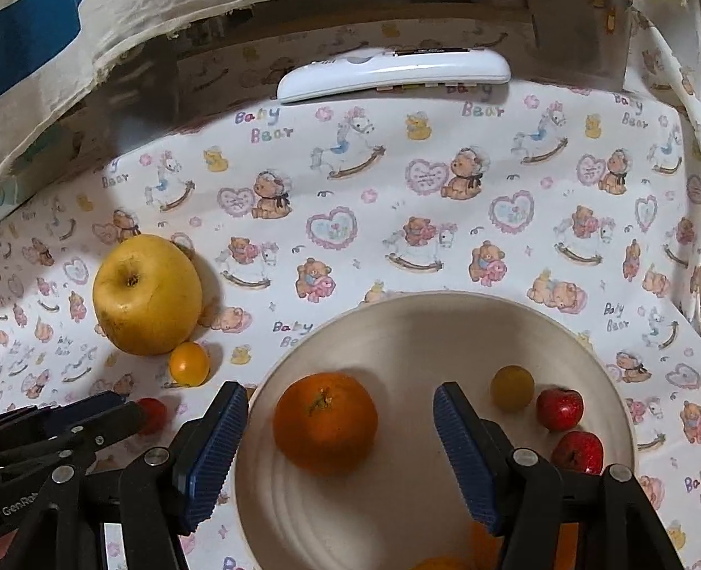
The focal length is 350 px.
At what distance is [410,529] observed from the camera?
0.128 m

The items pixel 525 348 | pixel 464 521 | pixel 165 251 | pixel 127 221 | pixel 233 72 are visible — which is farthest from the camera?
pixel 233 72

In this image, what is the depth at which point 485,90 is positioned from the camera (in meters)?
0.179

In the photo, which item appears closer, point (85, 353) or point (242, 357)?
point (242, 357)

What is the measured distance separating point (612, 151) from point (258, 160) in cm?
25.8

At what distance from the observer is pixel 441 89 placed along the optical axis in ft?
0.593

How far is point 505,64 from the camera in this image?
15.5 cm

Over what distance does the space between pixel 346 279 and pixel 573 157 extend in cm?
19.5

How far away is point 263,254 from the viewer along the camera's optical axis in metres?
0.260

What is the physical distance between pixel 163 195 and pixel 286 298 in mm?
125

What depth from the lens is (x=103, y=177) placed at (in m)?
0.212

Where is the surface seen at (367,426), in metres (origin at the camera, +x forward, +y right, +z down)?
(0.148, 0.008, 0.064)

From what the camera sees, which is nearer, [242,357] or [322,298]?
[242,357]

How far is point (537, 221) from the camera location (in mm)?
229

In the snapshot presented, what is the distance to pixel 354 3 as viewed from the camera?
0.872ft

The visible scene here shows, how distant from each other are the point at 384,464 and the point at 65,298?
361mm

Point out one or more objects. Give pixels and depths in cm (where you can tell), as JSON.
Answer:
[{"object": "striped cloth", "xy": [30, 27]}, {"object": "yellow-green fruit", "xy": [512, 388], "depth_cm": 16.0}, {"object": "white remote", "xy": [392, 72], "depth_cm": 16.8}, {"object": "orange", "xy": [325, 426], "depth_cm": 14.0}]

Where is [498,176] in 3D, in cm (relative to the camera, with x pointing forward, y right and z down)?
(21.5, 10.1, -7.4)
